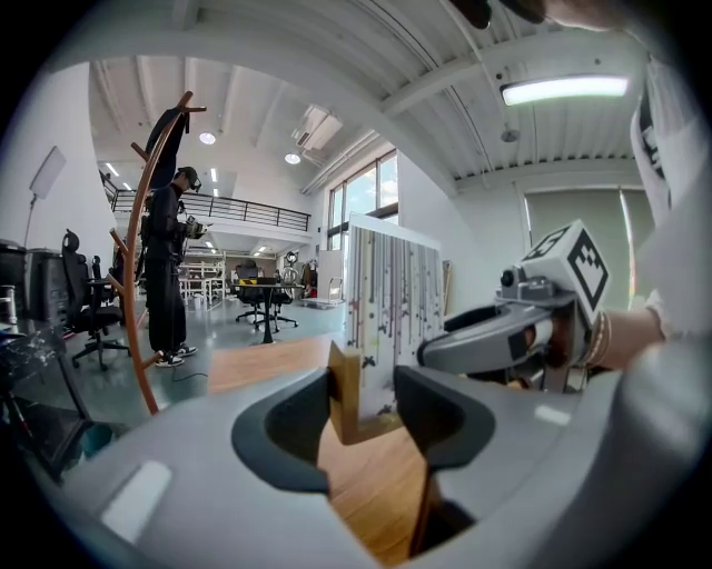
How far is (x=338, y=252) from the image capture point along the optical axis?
460.9cm

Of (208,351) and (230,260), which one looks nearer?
(208,351)

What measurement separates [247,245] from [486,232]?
690.6cm

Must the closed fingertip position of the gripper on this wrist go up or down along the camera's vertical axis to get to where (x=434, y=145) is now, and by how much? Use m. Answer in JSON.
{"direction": "up", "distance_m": 1.903}

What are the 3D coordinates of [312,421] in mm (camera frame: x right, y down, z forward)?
(-24, 70, 71)

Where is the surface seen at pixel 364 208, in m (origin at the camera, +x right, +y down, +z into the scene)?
(0.159, -2.178, 4.515)

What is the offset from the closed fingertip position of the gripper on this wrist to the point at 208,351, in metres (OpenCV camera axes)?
(-1.588, 0.652, 1.242)

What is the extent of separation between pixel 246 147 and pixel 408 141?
226.16 inches

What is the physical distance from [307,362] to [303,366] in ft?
0.10

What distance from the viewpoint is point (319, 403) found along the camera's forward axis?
0.08 meters

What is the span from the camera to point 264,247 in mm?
5800

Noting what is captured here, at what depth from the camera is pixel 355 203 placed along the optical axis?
4.80 metres

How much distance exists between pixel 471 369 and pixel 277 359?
26.81 inches

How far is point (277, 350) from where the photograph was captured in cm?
67.4

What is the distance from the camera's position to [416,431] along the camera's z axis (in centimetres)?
7.0

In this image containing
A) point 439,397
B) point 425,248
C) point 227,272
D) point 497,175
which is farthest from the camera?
point 227,272

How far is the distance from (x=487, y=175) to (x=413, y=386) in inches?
132.02

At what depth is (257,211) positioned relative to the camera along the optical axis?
4968 mm

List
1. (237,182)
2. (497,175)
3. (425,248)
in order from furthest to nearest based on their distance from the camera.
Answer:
1. (237,182)
2. (497,175)
3. (425,248)

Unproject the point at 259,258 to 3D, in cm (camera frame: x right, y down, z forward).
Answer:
(-387.1, -104.3, 598.7)

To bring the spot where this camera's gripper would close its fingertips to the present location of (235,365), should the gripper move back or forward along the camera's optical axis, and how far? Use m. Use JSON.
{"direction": "forward", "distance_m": 0.387}

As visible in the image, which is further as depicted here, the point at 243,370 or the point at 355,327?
the point at 243,370

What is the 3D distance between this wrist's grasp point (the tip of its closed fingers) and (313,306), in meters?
4.43

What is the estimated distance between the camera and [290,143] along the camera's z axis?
4059mm

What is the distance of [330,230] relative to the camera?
217.86 inches

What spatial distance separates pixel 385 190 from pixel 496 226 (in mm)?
2839

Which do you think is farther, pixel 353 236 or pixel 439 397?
pixel 353 236
